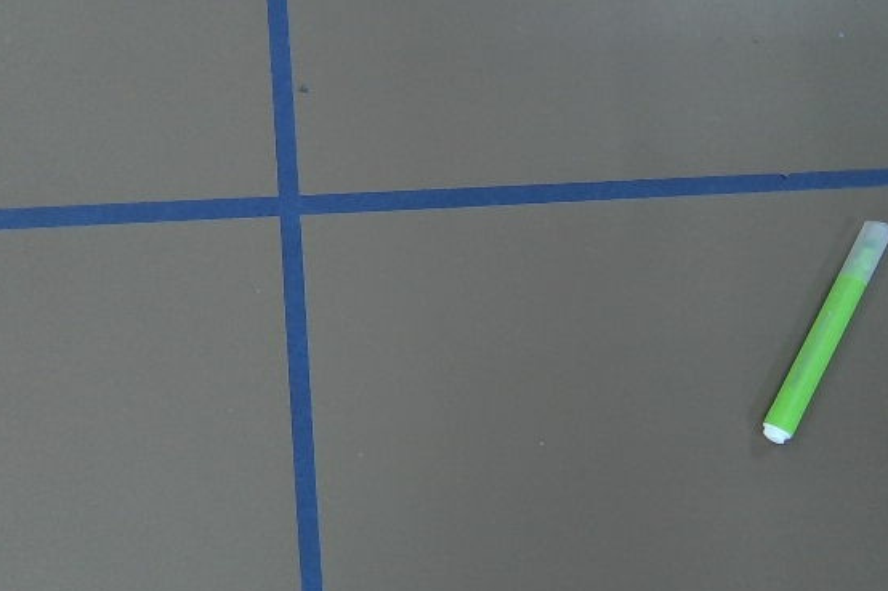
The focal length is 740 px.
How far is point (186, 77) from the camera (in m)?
0.372
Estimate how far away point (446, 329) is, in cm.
38.1
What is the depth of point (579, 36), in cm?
40.2
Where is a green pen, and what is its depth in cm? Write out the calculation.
Location: (781, 423)
Endpoints: (771, 441), (880, 223)
Size in pixels = √((880 - 771)² + (441 - 223)²) = 244 px
Actual size ≈ 13.6 cm
Distance from the camera = focal length × actual size / size in pixels = 740 × 13.6 / 244 = 41.2 cm
